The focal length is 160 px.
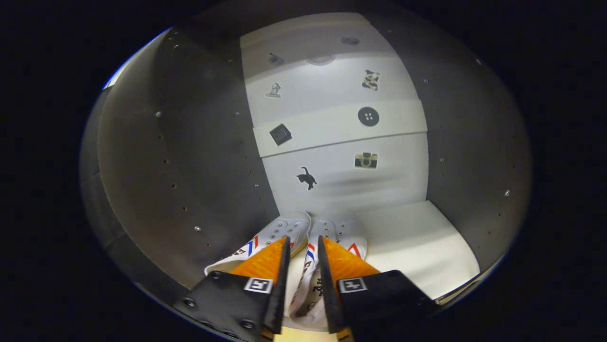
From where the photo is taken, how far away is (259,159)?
1.021 ft

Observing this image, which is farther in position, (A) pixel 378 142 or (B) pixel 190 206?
(A) pixel 378 142

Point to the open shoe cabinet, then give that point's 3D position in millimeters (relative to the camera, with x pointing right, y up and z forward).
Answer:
(179, 156), at (-148, 27, 134)

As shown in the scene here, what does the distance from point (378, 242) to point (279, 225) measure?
170 millimetres

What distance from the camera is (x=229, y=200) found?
210mm

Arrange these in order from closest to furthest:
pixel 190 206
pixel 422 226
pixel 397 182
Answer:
pixel 190 206
pixel 422 226
pixel 397 182

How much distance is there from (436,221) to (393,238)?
9.1 centimetres

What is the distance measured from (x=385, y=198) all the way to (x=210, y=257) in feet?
1.06

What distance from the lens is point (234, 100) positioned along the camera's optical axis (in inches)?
9.46

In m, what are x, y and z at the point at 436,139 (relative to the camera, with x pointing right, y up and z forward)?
(0.227, 0.075, 0.195)

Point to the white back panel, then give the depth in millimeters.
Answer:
(341, 123), 263 millimeters

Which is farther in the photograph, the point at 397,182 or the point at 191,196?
the point at 397,182

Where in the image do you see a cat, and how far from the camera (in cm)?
(307, 178), 31.1 cm

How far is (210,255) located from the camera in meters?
0.14

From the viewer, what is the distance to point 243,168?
256 millimetres

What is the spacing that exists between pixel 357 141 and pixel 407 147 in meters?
0.10

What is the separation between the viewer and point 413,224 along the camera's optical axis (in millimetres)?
208

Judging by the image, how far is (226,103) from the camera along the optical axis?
21.8 cm

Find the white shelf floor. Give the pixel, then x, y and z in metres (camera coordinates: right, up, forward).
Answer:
(422, 242), at (0.169, -0.110, 0.163)

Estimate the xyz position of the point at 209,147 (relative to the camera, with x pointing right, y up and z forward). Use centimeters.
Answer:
(-13.8, 4.7, 18.4)

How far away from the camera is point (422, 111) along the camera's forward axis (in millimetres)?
211

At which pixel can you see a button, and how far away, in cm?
(368, 117), 24.7 cm
